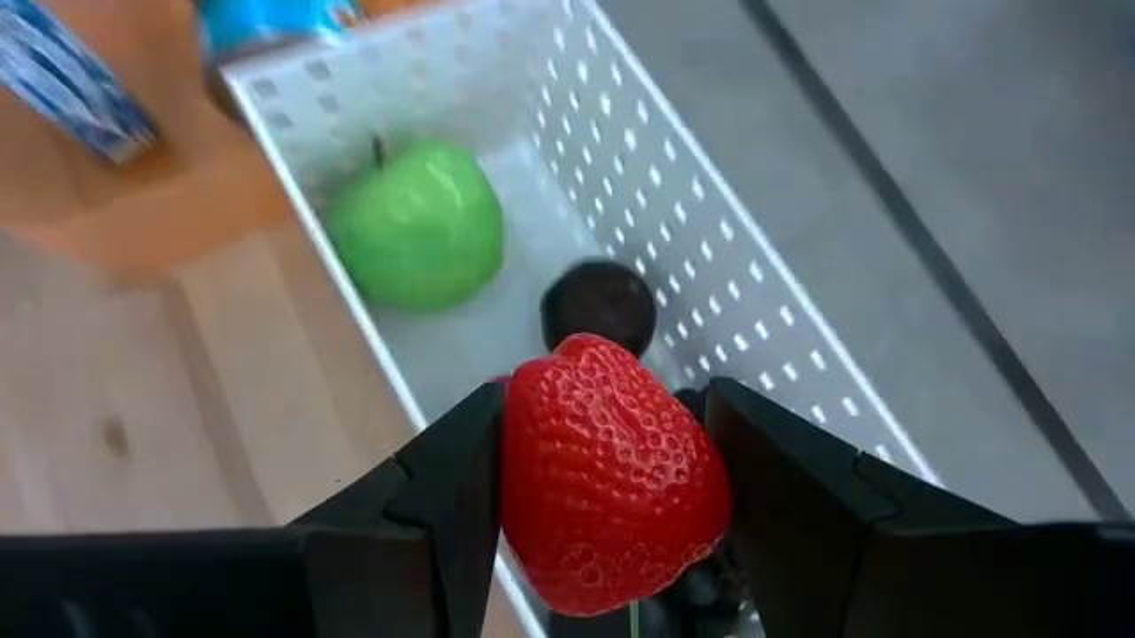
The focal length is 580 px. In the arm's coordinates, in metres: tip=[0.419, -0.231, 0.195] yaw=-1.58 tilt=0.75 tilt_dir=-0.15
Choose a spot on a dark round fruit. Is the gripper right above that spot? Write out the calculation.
Dark round fruit: pixel (600, 305)
Going straight down, the gripper lands at: (621, 412)
Error right in the picture: about 0.023 m (measured parallel to the ground, though from here the point appears left of the landing spot)
Error up in the picture: about 0.080 m
Picture right, in the arm's axes = (cos(yaw), sin(yaw)) = (cos(-1.58), sin(-1.58)) = (-0.009, -1.000)
Picture up, in the arm's axes = (-sin(yaw), cos(yaw)) = (1.000, -0.009)
Move = error right * picture right + error up * picture up = 0.023 * (-0.009, -1.000) + 0.080 * (1.000, -0.009) = (0.080, -0.024) m
New position = tip + move = (0.419, -0.231) + (0.080, -0.024) = (0.499, -0.255) m
Distance to move = sqrt(0.080^2 + (-0.024)^2) = 0.084 m
Lined up (within 0.02 m)? 0.084 >= 0.02, so no
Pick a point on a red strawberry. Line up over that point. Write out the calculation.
Red strawberry: pixel (610, 477)
Going straight down, the gripper lands at: (621, 412)
Error right in the picture: about -0.006 m
Error up in the picture: about -0.014 m
Picture right, in the arm's axes = (cos(yaw), sin(yaw)) = (cos(-1.58), sin(-1.58)) = (-0.009, -1.000)
Picture up, in the arm's axes = (-sin(yaw), cos(yaw)) = (1.000, -0.009)
Move = error right * picture right + error up * picture up = -0.006 * (-0.009, -1.000) + (-0.014) * (1.000, -0.009) = (-0.014, 0.006) m
New position = tip + move = (0.419, -0.231) + (-0.014, 0.006) = (0.405, -0.225) m
Distance to move = sqrt((-0.014)^2 + 0.006^2) = 0.015 m
Lined up before moving (within 0.02 m)? 0.015 < 0.02, so yes
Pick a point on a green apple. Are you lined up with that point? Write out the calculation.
Green apple: pixel (414, 225)
Going straight down, the gripper lands at: (621, 412)
Error right in the picture: about -0.060 m
Error up in the picture: about 0.099 m
Picture right, in the arm's axes = (cos(yaw), sin(yaw)) = (cos(-1.58), sin(-1.58)) = (-0.009, -1.000)
Picture up, in the arm's axes = (-sin(yaw), cos(yaw)) = (1.000, -0.009)
Move = error right * picture right + error up * picture up = -0.060 * (-0.009, -1.000) + 0.099 * (1.000, -0.009) = (0.100, 0.059) m
New position = tip + move = (0.419, -0.231) + (0.100, 0.059) = (0.519, -0.172) m
Distance to move = sqrt(0.100^2 + 0.059^2) = 0.116 m
Lined up (within 0.02 m)? 0.116 >= 0.02, so no
